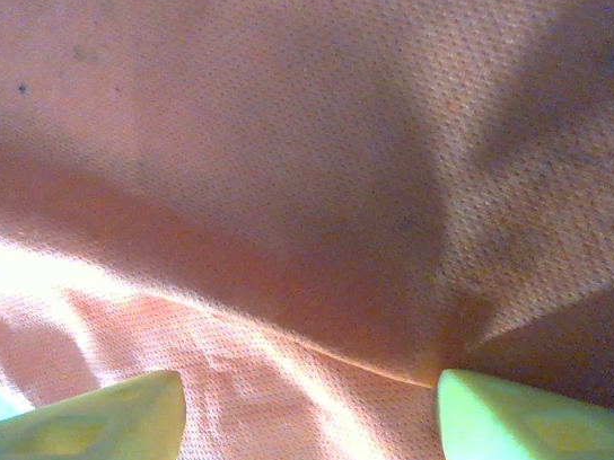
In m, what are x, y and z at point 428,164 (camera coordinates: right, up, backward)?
(0.023, 0.013, -0.085)

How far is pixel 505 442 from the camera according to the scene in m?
0.064

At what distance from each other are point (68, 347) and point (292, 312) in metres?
0.086

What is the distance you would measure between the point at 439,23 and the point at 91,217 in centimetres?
9.6

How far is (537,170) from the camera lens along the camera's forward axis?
0.258 ft

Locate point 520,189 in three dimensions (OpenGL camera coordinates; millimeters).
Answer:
(39, 7, -80)

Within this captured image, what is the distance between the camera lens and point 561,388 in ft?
0.278

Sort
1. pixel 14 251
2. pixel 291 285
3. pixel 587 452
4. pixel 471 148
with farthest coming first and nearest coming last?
1. pixel 14 251
2. pixel 291 285
3. pixel 471 148
4. pixel 587 452

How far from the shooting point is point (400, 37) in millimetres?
81

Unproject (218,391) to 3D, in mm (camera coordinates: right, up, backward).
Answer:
(-23, -42, -115)

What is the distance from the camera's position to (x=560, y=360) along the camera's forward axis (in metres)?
0.084

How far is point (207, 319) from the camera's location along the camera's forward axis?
0.114m

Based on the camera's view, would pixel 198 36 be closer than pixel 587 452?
No

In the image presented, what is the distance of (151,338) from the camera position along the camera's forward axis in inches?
4.84

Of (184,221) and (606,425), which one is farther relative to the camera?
(184,221)

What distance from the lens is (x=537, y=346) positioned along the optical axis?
8.5 centimetres

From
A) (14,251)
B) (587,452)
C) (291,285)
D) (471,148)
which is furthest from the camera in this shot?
(14,251)

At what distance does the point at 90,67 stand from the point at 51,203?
39 mm

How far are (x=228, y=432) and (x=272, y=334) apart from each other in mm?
33

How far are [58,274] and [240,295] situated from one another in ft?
0.198

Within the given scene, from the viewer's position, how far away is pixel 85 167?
0.117m

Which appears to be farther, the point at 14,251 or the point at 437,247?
the point at 14,251

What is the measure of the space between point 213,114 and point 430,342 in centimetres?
6.9
